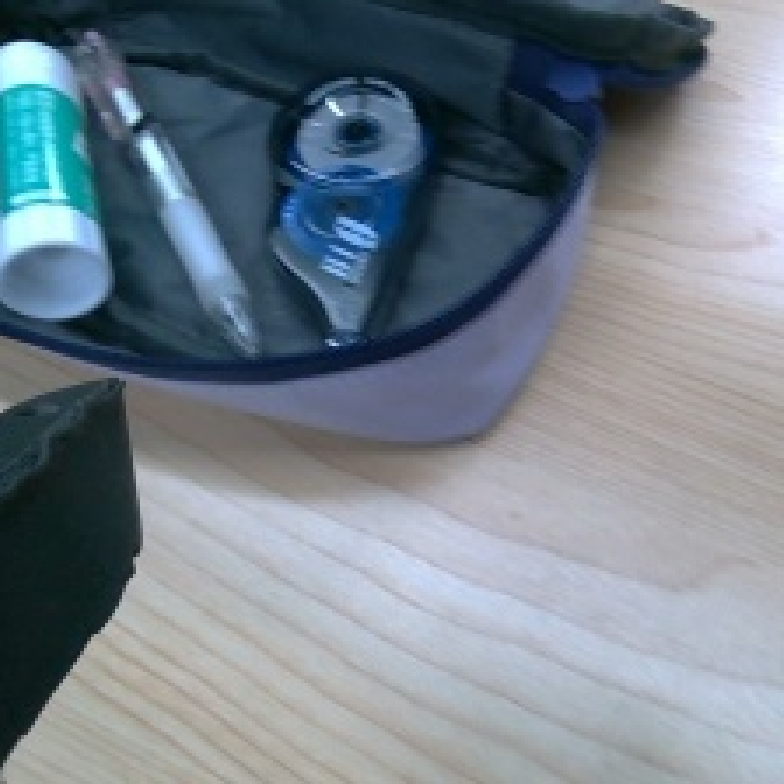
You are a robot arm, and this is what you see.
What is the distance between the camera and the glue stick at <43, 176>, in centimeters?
18.7 centimeters
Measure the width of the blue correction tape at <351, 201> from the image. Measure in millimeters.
34 millimeters
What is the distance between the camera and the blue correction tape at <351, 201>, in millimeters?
196 millimeters
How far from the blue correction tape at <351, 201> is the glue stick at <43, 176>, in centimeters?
7.6 centimeters
